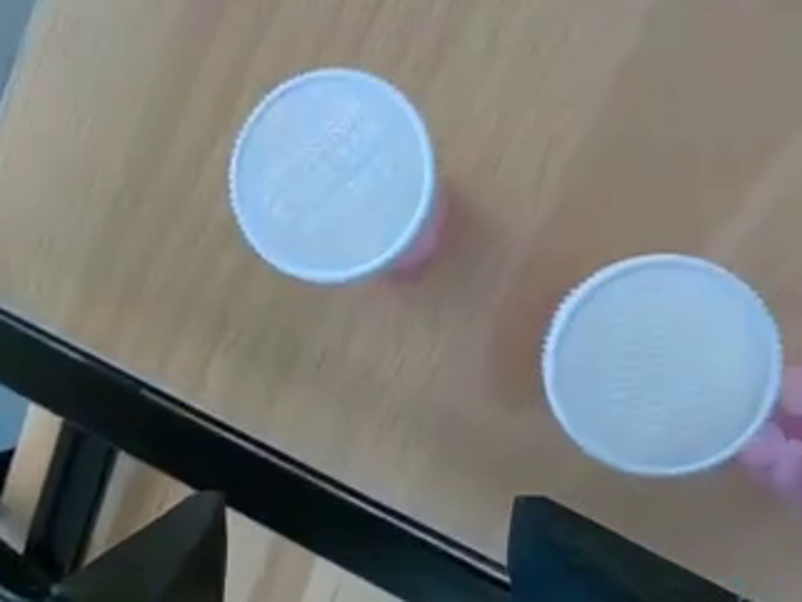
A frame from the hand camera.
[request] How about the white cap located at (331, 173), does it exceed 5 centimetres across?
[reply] No
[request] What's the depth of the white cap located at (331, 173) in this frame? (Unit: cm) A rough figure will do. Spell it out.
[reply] Ten centimetres
